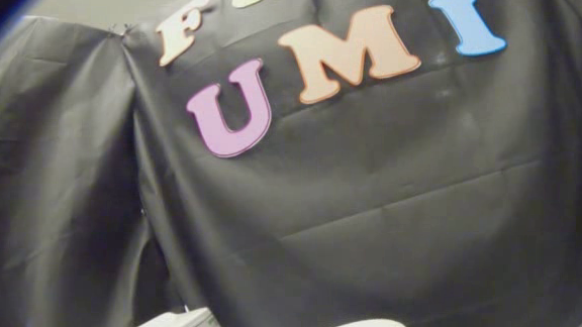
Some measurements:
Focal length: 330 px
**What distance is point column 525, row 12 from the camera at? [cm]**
81.6

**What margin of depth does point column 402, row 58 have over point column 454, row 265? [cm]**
16.2

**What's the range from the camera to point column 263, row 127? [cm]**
97.2

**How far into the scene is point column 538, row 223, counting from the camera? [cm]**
67.2

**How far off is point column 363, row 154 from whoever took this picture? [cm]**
85.9

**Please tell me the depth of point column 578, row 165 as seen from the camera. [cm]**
68.5

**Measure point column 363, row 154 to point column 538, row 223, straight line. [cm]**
53.0

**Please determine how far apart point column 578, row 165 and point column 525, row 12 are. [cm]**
66.4

